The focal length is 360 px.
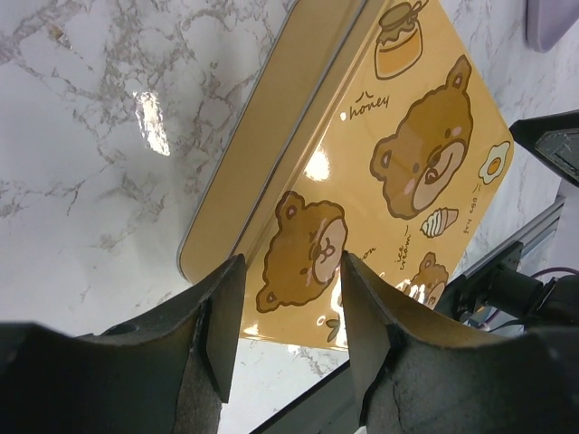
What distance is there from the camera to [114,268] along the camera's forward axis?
0.18 metres

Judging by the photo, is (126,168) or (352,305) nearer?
(352,305)

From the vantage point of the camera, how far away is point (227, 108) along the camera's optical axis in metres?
0.19

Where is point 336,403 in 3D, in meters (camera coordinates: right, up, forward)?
(0.043, -0.190, 0.361)

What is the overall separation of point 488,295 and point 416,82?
45.2cm

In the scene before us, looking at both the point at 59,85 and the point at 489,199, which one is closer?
the point at 59,85

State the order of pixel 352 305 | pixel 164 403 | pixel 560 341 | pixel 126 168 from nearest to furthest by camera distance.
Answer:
pixel 560 341
pixel 164 403
pixel 352 305
pixel 126 168

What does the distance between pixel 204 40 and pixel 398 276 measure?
173mm

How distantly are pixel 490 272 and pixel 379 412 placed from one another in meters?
0.51

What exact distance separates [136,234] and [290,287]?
8.2 cm

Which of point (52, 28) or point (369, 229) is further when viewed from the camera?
point (369, 229)

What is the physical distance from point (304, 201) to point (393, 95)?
0.212ft

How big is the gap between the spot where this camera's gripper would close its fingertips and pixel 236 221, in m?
0.03

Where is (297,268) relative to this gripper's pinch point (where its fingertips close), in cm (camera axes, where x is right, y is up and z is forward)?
(0.3, -0.6, 2.0)

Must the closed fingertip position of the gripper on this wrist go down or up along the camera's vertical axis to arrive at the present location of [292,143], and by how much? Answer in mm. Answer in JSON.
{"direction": "up", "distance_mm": 51}

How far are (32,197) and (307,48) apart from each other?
136 mm

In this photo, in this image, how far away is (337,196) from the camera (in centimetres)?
16.7

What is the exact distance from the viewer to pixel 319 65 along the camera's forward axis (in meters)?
0.15

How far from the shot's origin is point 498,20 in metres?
0.33

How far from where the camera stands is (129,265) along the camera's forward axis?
7.11 inches

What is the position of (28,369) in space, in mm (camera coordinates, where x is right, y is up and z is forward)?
(-26, -15, 35)

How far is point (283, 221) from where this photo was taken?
153mm

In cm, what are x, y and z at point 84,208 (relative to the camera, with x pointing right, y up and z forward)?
(-9.5, 0.5, 15.9)

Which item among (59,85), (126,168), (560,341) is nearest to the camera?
(560,341)

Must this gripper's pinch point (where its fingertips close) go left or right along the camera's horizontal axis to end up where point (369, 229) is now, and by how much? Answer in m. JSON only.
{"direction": "right", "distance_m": 0.042}

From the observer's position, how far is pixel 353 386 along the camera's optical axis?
371mm

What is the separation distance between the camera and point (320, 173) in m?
0.15
